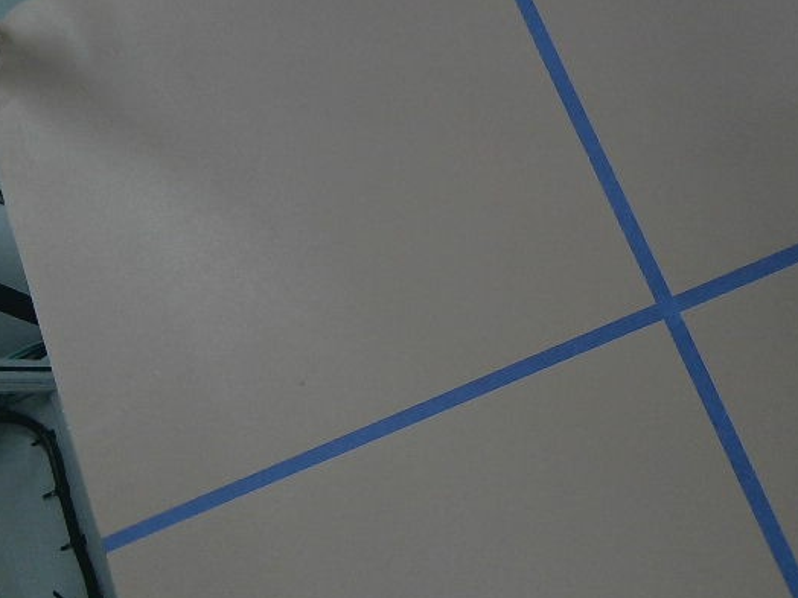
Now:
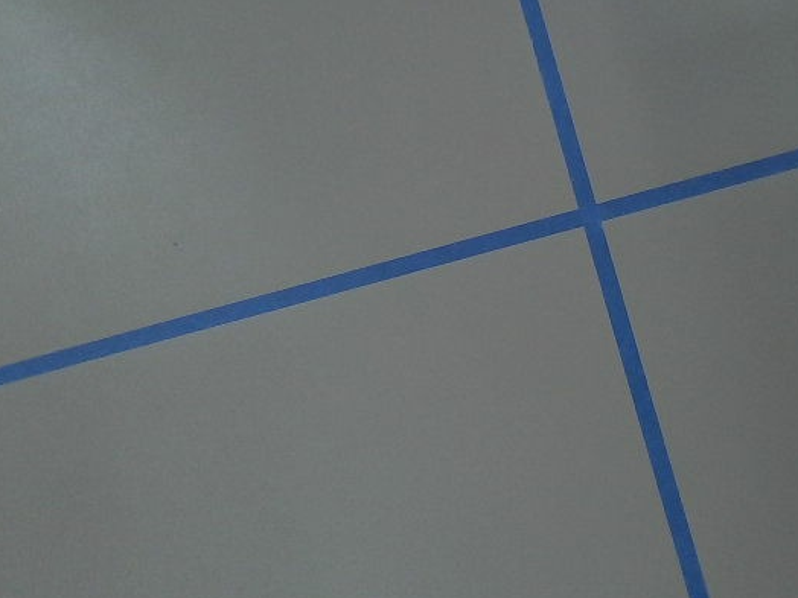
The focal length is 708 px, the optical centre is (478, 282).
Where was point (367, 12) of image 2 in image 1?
[374, 33]
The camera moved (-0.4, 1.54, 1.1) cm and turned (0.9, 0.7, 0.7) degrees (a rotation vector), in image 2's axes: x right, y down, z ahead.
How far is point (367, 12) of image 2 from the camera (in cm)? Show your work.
In image 1: (374, 33)
Lens distortion: small
Corrected for the turn = (374, 33) rotated by (-0.9, -0.7, -0.7) degrees = (363, 46)
Shift in y = 46 − 12 = 34 px
Pixels from centre = 46 − 282 = -236 px
Depth = (focal length × move down − pixels from centre × move ahead) / shift = (708 × 1.54 − (-236) × 1.1) / 34 = (1090.32 − (-259.6)) / 34 = 1349.92 / 34 = 39.7 cm
